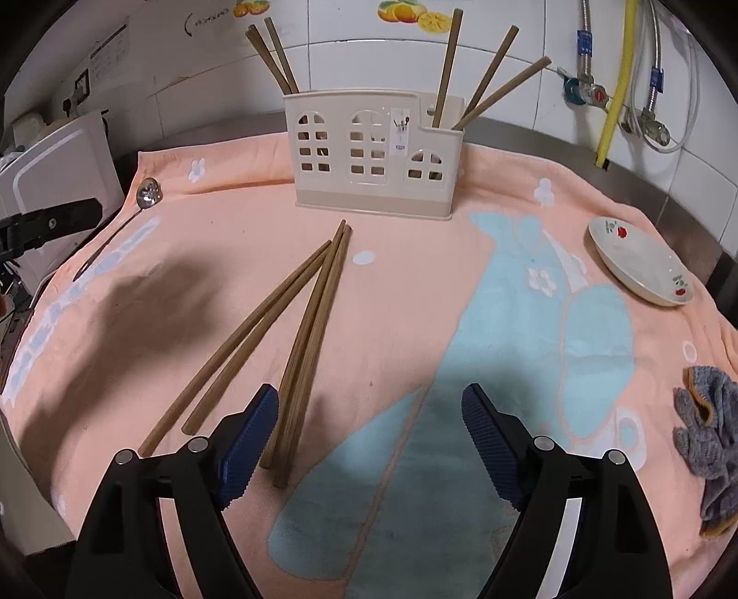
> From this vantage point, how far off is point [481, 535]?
Point [481, 535] sits about 0.100 meters away.
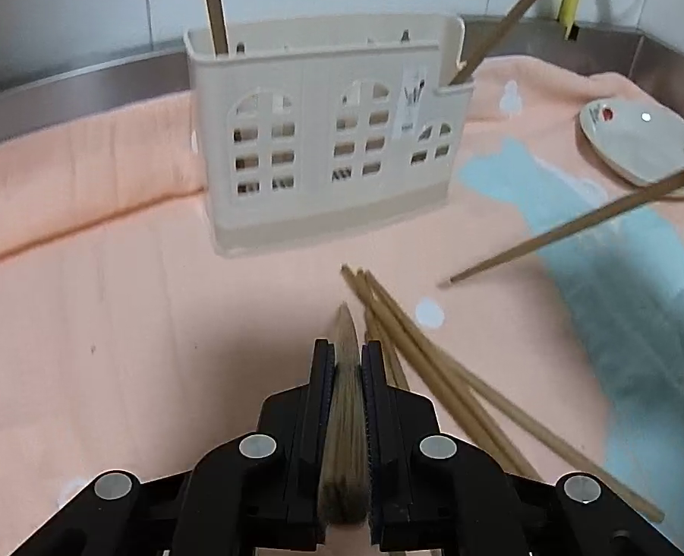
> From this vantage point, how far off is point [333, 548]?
Point [333, 548] sits about 0.190 meters away.
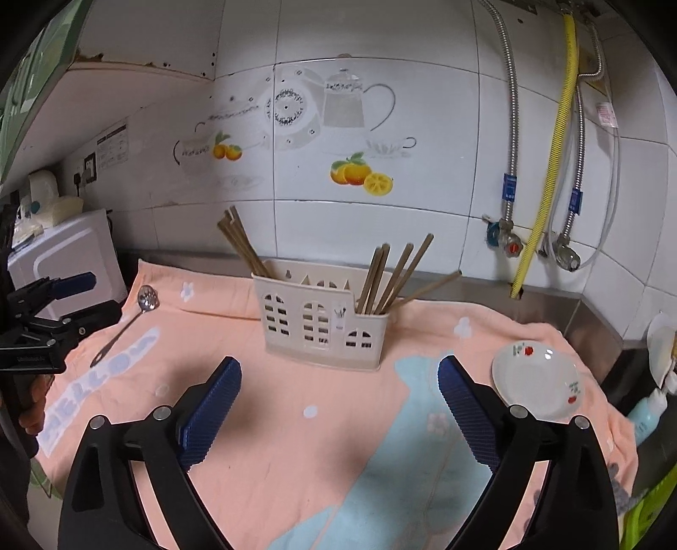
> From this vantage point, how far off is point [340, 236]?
Point [340, 236] sits about 0.433 meters away.
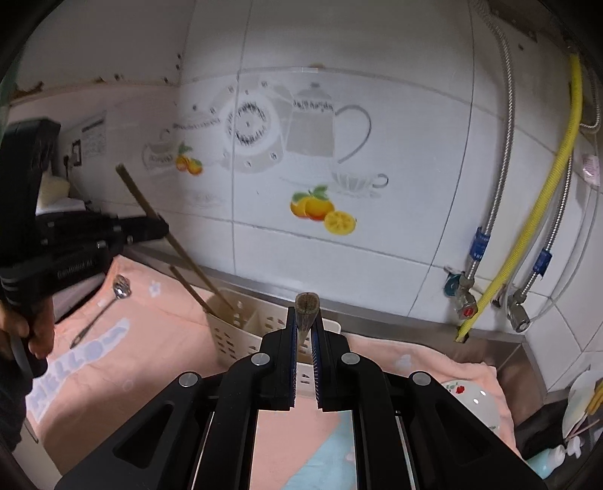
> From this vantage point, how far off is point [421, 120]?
Point [421, 120] sits about 0.228 meters away.
